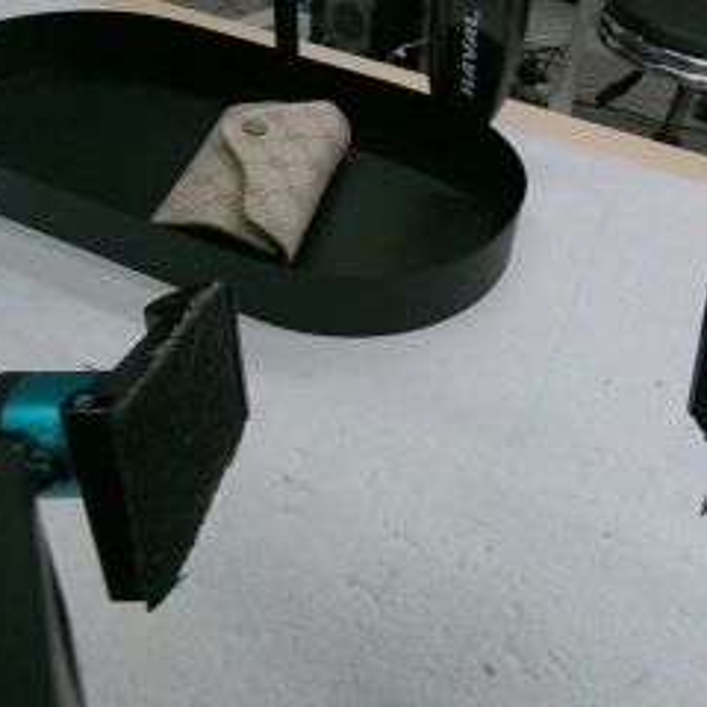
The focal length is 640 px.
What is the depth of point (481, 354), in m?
0.245
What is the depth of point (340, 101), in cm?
34.0
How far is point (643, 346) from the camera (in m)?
0.257
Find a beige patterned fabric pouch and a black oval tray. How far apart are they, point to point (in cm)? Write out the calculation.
Beige patterned fabric pouch: pixel (245, 192), depth: about 24.8 cm
Black oval tray: pixel (60, 107), depth: about 33.6 cm
Difference in the image plane: about 13.9 cm
Depth difference = 33.6 - 24.8 = 8.8 cm
Distance = sqrt(difference in the image plane^2 + depth difference^2) = sqrt(13.9^2 + 8.8^2) = 16.5 cm
